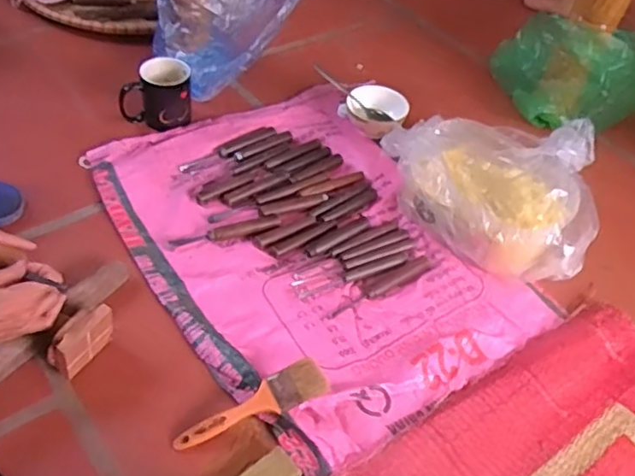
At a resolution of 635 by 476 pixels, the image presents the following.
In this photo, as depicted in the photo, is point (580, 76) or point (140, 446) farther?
point (580, 76)

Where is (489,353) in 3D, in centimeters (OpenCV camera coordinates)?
(22.1, 14.9, 79.7)

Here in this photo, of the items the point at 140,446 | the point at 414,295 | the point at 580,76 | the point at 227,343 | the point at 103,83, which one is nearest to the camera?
the point at 140,446

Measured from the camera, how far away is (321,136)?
1055 mm

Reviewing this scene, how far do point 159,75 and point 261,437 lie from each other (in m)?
0.603

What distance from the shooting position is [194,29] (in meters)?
1.044

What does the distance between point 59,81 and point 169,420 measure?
0.771 meters

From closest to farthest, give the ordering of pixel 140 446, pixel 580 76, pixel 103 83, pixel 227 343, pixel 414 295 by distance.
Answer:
pixel 140 446 → pixel 227 343 → pixel 414 295 → pixel 580 76 → pixel 103 83

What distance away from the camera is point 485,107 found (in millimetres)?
1216

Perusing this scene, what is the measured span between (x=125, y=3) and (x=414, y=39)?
60.0 cm

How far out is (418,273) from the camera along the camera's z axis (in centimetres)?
88.3

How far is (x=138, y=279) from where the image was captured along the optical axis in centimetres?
81.6

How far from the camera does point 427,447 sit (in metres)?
0.704

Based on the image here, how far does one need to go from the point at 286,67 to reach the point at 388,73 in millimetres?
214

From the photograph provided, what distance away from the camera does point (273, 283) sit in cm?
84.2

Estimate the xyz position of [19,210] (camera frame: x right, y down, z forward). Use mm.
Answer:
(-417, -38, 862)

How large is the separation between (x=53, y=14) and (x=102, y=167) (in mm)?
442

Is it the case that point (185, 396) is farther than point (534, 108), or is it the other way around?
point (534, 108)

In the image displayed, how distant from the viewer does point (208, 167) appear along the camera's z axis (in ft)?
3.216

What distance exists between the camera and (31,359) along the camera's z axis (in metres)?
0.712

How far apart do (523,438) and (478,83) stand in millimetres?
770

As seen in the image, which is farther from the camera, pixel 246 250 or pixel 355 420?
pixel 246 250

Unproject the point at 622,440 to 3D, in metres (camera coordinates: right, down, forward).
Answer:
(0.363, 0.241, 0.737)
